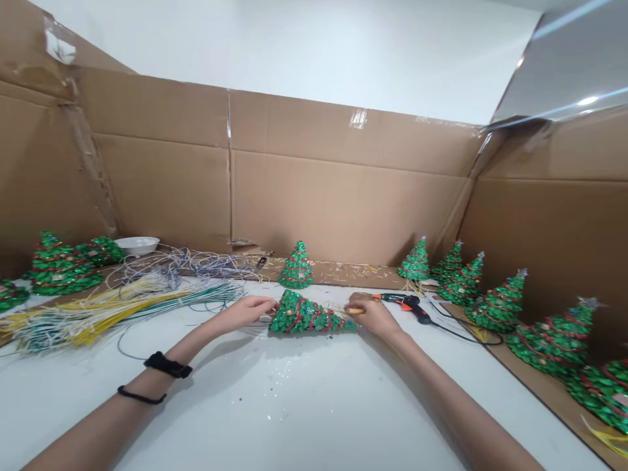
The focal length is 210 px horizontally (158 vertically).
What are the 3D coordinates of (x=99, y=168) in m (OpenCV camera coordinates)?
(-0.595, -0.246, 0.594)

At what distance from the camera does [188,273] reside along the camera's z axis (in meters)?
0.59

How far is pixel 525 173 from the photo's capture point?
1.626 ft

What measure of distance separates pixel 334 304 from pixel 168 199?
637 millimetres

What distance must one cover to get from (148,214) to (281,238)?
1.412 ft

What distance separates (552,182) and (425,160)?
287 mm

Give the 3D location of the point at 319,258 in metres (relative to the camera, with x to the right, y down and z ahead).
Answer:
(0.024, 0.116, 0.781)

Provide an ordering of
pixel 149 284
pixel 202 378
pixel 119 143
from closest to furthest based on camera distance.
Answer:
pixel 202 378
pixel 149 284
pixel 119 143

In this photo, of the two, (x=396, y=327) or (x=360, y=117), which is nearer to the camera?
(x=396, y=327)

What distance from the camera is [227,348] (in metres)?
0.37

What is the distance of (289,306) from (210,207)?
1.616ft

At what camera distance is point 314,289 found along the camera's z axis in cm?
58.4

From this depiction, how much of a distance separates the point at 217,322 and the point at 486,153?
85.7 centimetres

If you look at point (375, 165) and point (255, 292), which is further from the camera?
point (375, 165)

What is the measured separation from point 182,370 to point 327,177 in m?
0.62

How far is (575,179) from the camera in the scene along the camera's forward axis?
0.43 m

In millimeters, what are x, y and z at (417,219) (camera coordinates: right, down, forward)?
(360, -72, 707)

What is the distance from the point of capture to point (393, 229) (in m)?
0.72

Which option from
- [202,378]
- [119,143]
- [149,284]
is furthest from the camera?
[119,143]

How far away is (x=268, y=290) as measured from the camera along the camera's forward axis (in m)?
0.55

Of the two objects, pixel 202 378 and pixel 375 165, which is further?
pixel 375 165

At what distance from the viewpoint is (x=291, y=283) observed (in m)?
0.57

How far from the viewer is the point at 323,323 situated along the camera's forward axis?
39.6 centimetres
